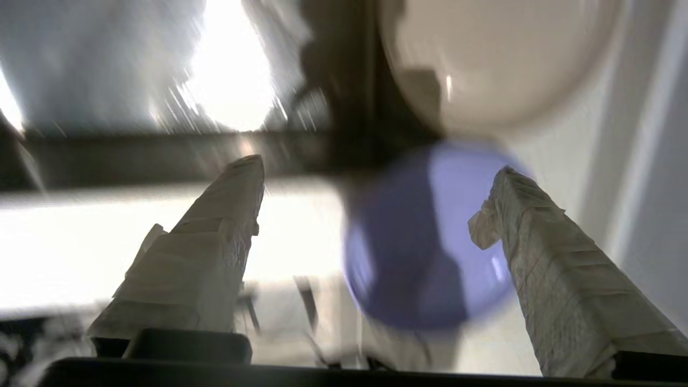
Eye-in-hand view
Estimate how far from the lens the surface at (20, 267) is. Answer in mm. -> 272 millimeters
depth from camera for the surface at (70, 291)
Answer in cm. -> 28.7 centimeters
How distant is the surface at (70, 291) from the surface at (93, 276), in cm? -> 2.3 centimeters
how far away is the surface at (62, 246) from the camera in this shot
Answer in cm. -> 27.3 centimeters
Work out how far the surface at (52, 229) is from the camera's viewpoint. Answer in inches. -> 10.5 inches
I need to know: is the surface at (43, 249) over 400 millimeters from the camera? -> no
